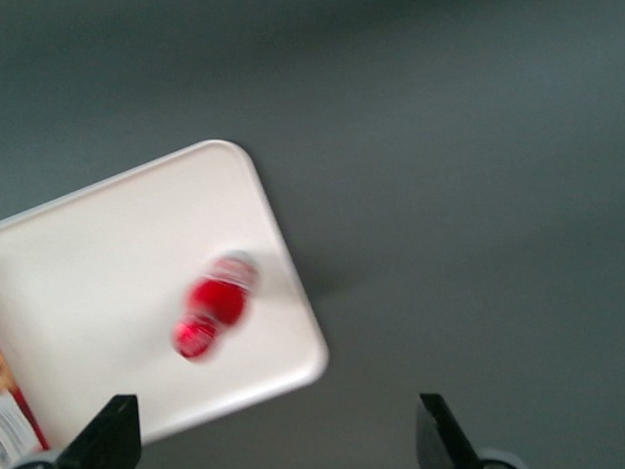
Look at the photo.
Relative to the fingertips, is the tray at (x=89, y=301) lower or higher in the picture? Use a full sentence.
The tray at (x=89, y=301) is higher in the picture.
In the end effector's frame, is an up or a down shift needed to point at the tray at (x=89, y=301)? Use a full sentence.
In the gripper's frame, the vertical direction toward the tray at (x=89, y=301) is down.
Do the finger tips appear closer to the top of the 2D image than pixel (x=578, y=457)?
Yes.
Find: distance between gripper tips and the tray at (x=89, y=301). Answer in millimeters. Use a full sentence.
The separation between the fingertips and the tray at (x=89, y=301) measures 400mm.
